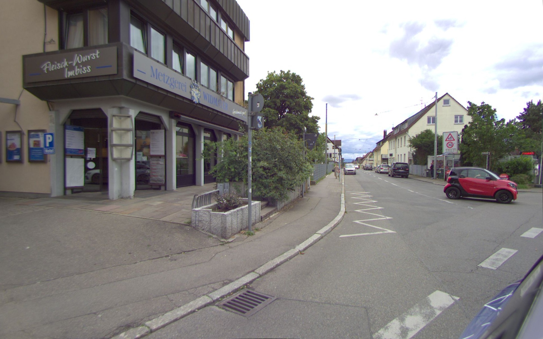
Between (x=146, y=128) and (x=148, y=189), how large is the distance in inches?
81.1

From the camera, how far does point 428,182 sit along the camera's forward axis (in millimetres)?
24108

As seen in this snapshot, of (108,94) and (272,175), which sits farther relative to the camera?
(272,175)

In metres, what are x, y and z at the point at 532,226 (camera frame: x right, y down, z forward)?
(6.68, 1.47, 7.08)

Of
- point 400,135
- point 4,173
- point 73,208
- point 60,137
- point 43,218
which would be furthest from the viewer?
point 400,135

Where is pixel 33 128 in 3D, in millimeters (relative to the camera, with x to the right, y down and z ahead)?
(-7244, -1123, 8679)

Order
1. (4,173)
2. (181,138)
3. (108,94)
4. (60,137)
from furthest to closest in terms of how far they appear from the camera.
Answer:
(181,138)
(4,173)
(60,137)
(108,94)

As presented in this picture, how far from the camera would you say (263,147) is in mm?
9303

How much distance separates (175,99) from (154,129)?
1.44 m

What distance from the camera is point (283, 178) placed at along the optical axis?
893 cm

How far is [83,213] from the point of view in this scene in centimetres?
606

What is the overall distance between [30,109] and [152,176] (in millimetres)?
4030

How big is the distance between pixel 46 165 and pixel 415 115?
51.5 m

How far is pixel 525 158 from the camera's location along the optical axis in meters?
24.5

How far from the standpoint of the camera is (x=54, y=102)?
8358 millimetres

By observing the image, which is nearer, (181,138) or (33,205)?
(33,205)

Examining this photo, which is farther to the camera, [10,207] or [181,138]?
[181,138]

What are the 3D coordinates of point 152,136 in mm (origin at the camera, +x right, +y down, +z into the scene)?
(-4031, -1016, 9824)

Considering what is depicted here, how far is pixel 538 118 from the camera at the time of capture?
1854 inches

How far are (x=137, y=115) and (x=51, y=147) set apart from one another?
8.41 feet

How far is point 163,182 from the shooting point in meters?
9.73

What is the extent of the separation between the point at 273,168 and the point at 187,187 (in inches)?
134

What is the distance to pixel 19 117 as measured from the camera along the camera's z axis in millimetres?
8780
